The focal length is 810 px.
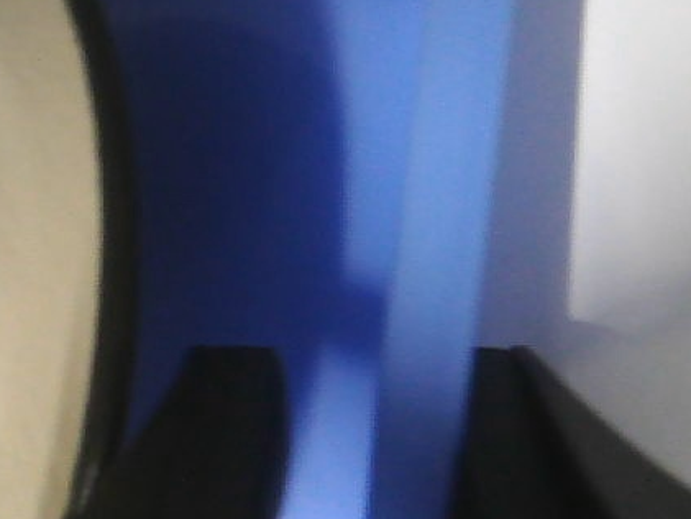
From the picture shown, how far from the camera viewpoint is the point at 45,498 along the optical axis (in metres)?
0.133

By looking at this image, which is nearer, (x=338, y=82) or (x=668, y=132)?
(x=668, y=132)

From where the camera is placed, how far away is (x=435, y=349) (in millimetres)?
98

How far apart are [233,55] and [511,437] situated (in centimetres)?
13.8

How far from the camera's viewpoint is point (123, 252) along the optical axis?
0.370 ft

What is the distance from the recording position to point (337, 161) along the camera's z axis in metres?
0.175

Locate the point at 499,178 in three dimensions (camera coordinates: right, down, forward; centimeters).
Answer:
(2.8, -1.5, 14.5)

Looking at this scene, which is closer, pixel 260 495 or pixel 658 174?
pixel 260 495

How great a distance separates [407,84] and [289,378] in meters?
0.069

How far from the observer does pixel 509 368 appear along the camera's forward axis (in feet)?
0.333

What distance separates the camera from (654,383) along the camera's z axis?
0.439ft

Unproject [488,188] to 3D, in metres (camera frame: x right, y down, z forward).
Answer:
(0.018, -0.009, 0.103)

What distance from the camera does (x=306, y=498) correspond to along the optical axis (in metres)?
0.176

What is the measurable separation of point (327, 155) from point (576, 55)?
5.6 cm

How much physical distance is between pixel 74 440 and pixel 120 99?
48 millimetres

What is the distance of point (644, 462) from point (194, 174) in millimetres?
142

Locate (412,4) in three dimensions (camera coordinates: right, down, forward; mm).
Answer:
(15, -57, 179)

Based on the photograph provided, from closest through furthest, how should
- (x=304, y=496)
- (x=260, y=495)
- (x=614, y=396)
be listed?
1. (x=260, y=495)
2. (x=614, y=396)
3. (x=304, y=496)

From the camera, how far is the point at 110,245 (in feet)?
0.370

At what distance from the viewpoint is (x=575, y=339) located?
14.6cm

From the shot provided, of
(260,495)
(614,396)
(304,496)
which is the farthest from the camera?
(304,496)

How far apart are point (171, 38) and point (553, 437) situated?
0.164 meters

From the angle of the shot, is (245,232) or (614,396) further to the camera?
(245,232)
